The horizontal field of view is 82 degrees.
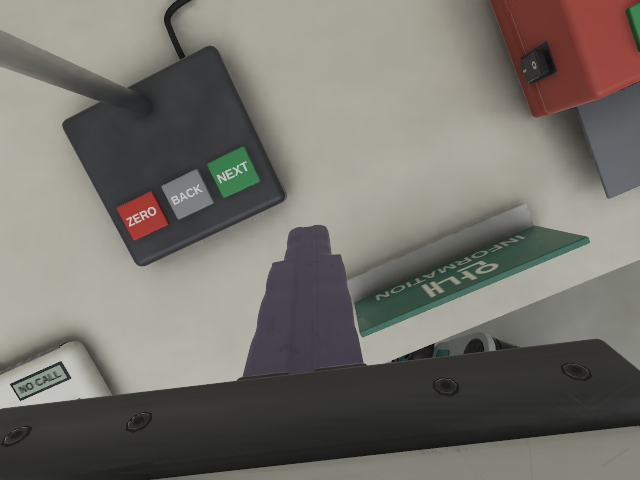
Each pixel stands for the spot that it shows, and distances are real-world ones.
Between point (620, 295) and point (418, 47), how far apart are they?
1.269 metres

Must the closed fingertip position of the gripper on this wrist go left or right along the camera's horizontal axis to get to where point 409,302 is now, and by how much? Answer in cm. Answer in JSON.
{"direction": "right", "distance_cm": 8.5}

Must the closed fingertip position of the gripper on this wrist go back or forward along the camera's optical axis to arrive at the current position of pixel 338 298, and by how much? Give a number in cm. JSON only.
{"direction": "back", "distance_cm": 8.3}

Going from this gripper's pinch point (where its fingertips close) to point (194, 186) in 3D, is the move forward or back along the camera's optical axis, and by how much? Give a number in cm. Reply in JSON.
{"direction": "forward", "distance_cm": 14.3}

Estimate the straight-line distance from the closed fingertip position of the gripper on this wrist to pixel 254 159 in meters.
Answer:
0.172

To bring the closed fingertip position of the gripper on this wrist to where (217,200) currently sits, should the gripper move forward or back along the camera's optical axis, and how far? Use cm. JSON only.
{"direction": "forward", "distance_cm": 14.9}

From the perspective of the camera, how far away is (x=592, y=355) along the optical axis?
0.234 ft

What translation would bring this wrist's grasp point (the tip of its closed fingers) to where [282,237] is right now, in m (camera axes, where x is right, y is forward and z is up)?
(-0.035, 0.184, 0.006)

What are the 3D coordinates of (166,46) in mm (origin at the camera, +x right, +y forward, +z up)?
(-153, 367, 193)

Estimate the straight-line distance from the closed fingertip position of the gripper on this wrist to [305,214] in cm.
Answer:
18.3

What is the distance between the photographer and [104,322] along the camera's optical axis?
1.360ft

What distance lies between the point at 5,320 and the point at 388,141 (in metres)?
0.470

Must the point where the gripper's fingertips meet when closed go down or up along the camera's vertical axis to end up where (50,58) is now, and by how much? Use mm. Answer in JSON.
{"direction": "up", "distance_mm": 112}

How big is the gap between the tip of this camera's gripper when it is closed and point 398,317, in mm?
139

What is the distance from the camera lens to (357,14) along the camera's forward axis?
1.169 ft

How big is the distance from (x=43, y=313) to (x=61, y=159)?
174 mm

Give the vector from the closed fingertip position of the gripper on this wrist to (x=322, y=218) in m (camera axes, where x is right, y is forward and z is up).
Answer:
(0.008, 0.180, 0.026)

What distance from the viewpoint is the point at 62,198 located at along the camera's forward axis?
39.4cm

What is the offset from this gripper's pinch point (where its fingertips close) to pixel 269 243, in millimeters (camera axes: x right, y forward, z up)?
(-49, 186, 0)

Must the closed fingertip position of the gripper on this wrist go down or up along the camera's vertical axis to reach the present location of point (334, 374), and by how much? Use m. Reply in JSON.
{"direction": "down", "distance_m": 0.024}
